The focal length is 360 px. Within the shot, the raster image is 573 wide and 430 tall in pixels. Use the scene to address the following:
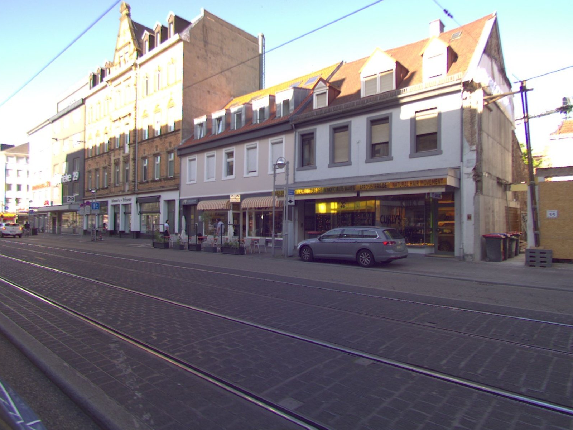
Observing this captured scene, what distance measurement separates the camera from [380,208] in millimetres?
17493

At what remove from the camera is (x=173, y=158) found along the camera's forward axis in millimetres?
29847

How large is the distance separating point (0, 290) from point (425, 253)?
14738 mm

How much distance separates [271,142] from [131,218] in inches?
1029

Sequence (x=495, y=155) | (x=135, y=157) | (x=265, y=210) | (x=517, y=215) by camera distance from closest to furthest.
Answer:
(x=495, y=155) < (x=517, y=215) < (x=265, y=210) < (x=135, y=157)

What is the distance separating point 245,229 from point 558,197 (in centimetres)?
1999

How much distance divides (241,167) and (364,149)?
30.7 ft

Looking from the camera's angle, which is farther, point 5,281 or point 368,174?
point 368,174

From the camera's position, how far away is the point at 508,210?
1833 centimetres

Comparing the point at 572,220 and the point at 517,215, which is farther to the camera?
the point at 517,215

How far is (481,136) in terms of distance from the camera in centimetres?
1482

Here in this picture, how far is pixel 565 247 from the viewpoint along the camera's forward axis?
41.1ft

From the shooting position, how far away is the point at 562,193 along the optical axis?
41.2 ft

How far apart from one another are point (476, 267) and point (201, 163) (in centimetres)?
2042

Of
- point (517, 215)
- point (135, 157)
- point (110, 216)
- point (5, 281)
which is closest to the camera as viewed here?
point (5, 281)

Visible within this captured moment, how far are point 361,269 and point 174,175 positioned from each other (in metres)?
21.3

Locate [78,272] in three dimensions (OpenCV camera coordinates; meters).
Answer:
(-6.09, 1.63, 10.50)

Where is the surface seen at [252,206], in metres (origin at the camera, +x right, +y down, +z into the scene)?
(-2.12, -0.48, 22.54)

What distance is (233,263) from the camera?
1429 cm

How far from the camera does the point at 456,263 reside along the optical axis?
46.4 feet

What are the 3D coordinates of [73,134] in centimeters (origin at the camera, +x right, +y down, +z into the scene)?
(-2746, -1011, 4612)

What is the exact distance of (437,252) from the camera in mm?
16115

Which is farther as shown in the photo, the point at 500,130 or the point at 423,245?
the point at 500,130
